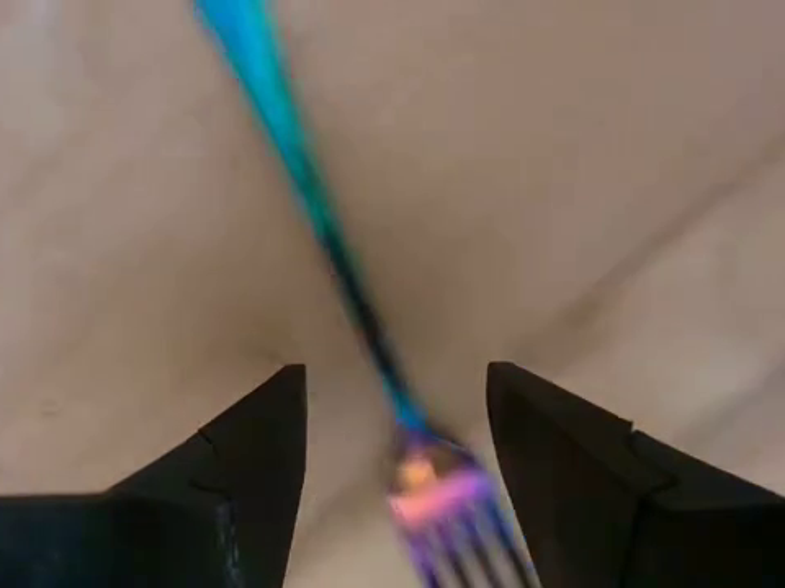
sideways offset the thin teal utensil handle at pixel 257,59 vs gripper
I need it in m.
Left: 0.028 meters.
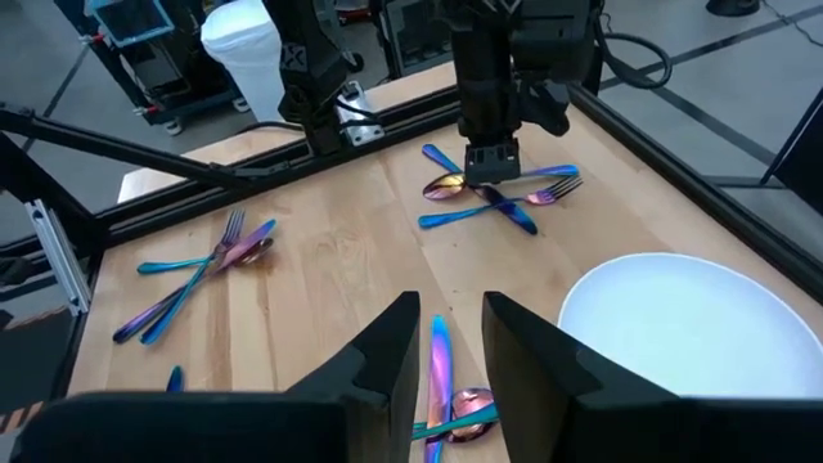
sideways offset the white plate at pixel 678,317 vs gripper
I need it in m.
Right: 0.230 meters.
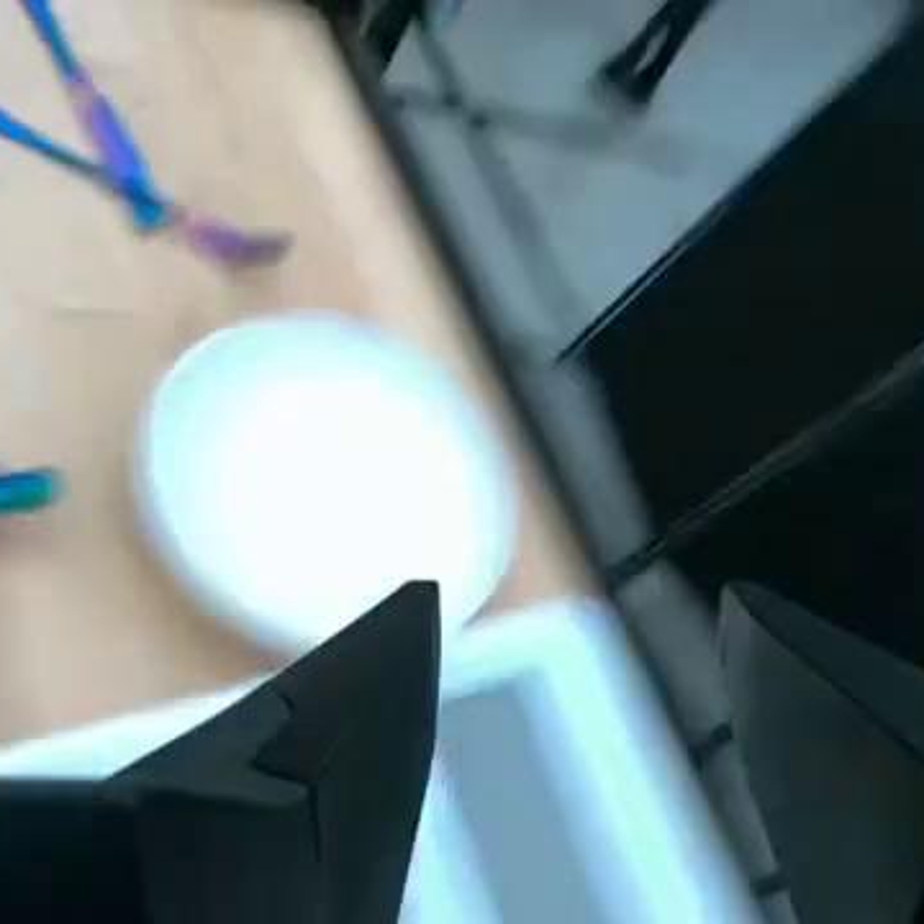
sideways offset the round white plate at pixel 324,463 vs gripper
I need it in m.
Left: 0.109 meters.
